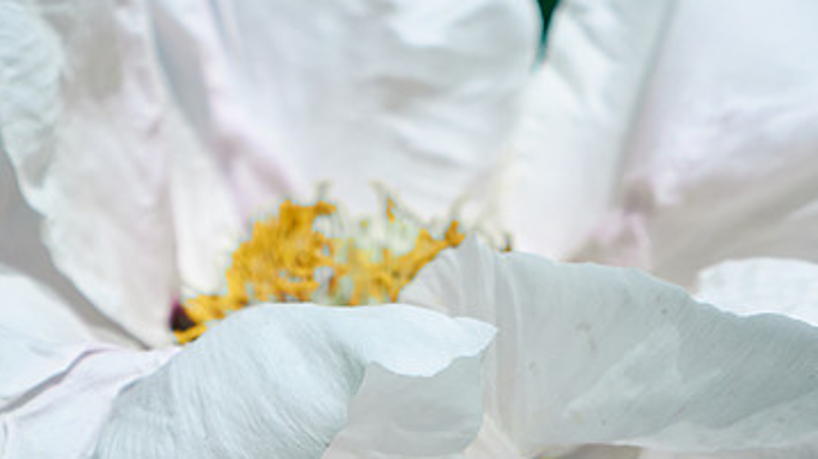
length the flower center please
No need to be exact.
I'd guess 4 centimetres.
